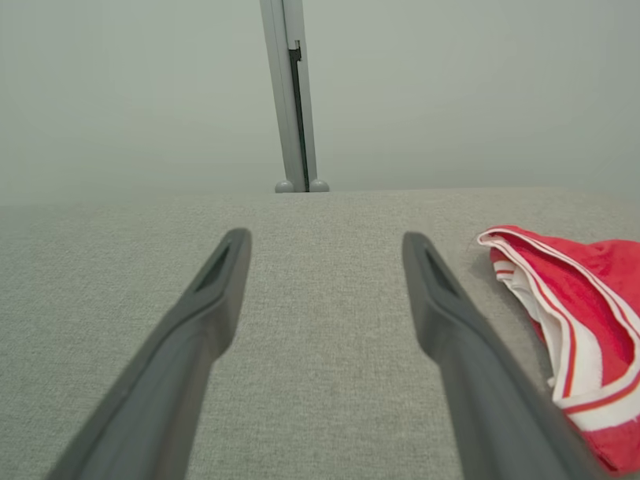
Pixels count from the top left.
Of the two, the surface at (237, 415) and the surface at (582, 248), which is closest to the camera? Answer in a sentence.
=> Between the surface at (237, 415) and the surface at (582, 248), the lens is nearest to the surface at (237, 415).
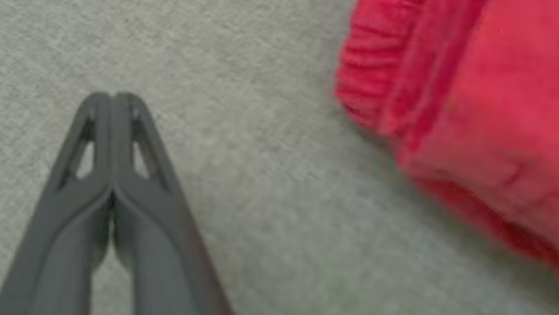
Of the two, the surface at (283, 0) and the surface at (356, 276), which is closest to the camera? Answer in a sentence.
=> Between the surface at (283, 0) and the surface at (356, 276), the lens is nearest to the surface at (356, 276).
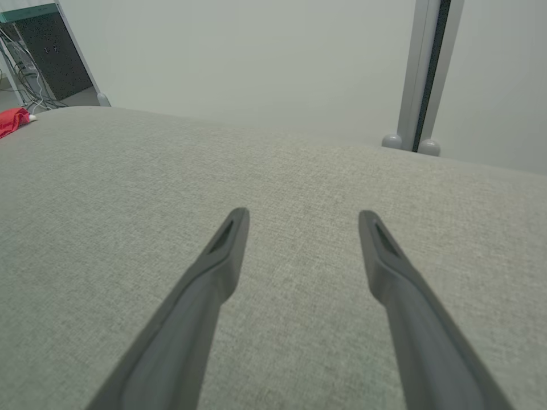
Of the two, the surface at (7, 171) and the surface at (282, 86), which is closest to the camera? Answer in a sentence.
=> Between the surface at (7, 171) and the surface at (282, 86), the lens is nearest to the surface at (7, 171).
